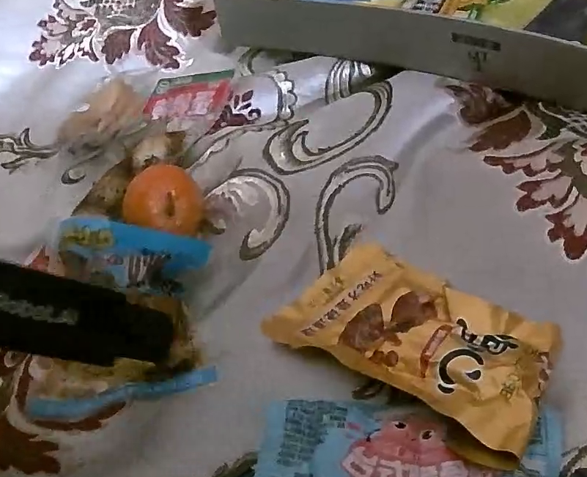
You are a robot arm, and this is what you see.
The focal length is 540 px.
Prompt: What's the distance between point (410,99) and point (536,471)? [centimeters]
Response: 18.1 centimeters

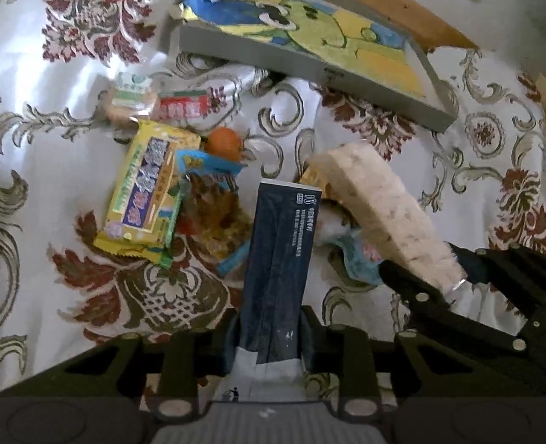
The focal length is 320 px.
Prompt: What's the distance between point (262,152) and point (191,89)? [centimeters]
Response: 9.8 centimeters

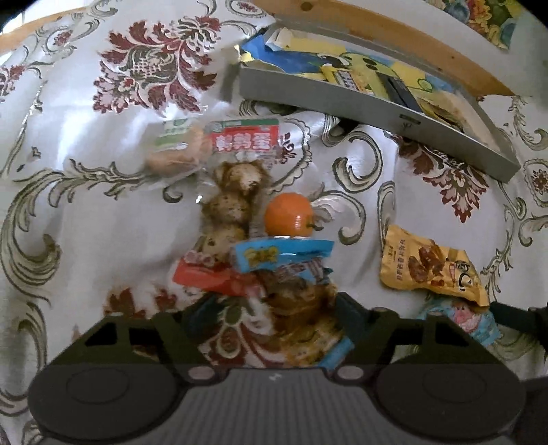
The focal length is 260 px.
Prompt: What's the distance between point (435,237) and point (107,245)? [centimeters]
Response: 26.1 centimeters

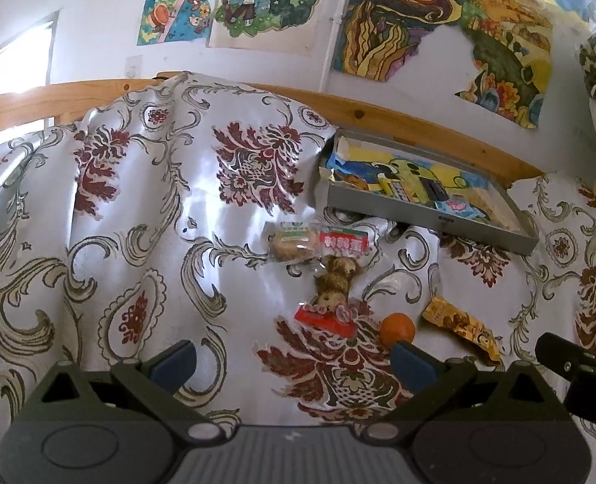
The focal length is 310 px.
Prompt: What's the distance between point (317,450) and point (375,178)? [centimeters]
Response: 50.0 centimeters

